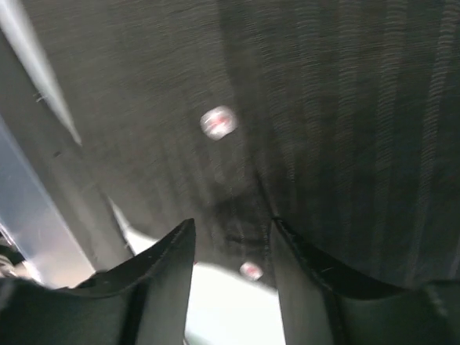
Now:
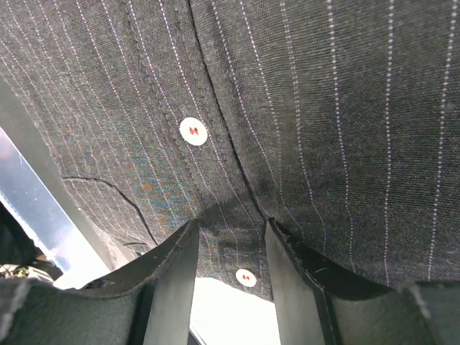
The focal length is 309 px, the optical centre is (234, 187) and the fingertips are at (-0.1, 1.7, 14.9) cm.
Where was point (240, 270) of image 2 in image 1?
[244, 264]
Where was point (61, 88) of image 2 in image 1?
[97, 63]
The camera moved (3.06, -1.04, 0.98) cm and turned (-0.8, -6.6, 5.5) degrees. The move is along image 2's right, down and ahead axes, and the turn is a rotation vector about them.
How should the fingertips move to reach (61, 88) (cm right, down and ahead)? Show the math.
Match in image 1: (97, 63)
Lens distortion: small
With the camera's turn undone = (97, 63) rotated by (0.8, 6.6, -5.5) degrees = (126, 75)
Parallax in x = 126 - 61 = 65 px
Pixels from centre = 126 - 234 = -108 px
Depth = (focal length × move right - pixels from centre × move ahead) / parallax = (309 × 3.06 - (-108) × 0.98) / 65 = (945.54 - (-105.84)) / 65 = 1051.38 / 65 = 16.2 cm
Right of the camera = (x - centre x) × depth / focal length = (61 - 234) × 16.2 / 309 = -9.1 cm
Down from the camera = (y - centre y) × depth / focal length = (88 - 187) × 16.2 / 309 = -5.2 cm
From the fingertips = (right, down, depth) - fingertips = (-9.1, -5.2, 16.2) - (-0.1, 1.7, 14.9) = (-9.0, -6.9, 1.3) cm
Is that point where the fingertips would close? no
